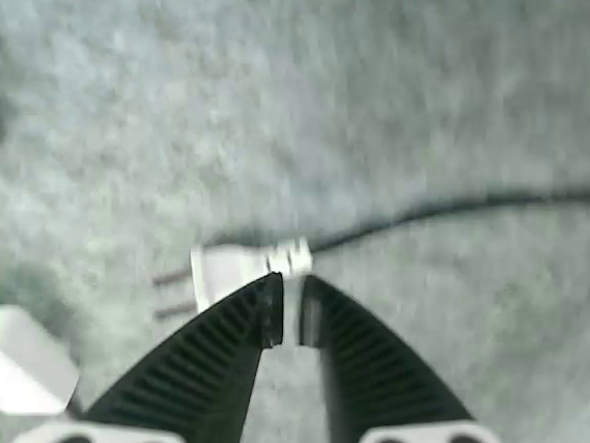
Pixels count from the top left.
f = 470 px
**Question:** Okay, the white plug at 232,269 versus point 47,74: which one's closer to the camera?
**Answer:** Point 47,74

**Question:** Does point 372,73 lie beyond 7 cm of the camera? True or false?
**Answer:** True

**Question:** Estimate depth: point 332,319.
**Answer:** 4.4 in

